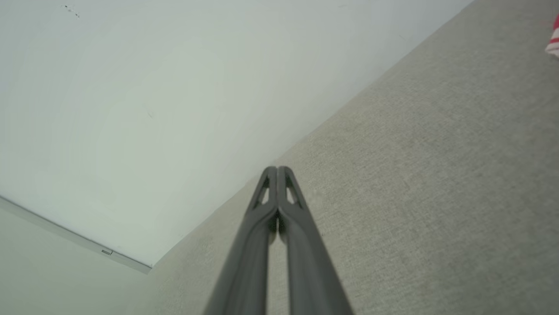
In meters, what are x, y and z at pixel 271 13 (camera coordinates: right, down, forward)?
(-0.018, -0.299, 0.486)

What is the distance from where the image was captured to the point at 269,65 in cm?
53.9

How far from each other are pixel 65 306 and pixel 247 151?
0.818m

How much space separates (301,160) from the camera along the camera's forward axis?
0.388 metres

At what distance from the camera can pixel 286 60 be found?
0.534 metres

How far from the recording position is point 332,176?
0.292 m

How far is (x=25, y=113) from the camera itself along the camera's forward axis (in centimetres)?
58.9

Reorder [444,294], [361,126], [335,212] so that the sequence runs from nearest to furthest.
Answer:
[444,294] < [335,212] < [361,126]

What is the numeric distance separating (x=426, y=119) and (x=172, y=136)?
1.928 feet

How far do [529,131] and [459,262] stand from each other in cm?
10.7

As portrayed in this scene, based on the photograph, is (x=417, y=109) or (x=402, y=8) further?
(x=402, y=8)

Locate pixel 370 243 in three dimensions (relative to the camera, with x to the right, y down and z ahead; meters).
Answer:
(0.076, 0.072, 0.196)

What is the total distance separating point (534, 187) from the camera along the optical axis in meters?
0.142

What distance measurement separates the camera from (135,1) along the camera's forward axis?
0.471m

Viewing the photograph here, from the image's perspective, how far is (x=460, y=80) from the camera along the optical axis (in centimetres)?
23.9

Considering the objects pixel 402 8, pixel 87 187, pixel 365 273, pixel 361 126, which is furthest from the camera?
pixel 87 187

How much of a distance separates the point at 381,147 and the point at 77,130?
75.7cm

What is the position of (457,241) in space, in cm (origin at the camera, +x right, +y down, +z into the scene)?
(11.8, 5.6, 15.4)

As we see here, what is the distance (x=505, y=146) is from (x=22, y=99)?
0.935 metres

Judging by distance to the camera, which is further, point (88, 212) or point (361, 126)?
point (88, 212)

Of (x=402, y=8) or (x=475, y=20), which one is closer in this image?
(x=475, y=20)

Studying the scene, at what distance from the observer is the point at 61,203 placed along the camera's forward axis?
0.755 metres

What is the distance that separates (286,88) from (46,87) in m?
0.602
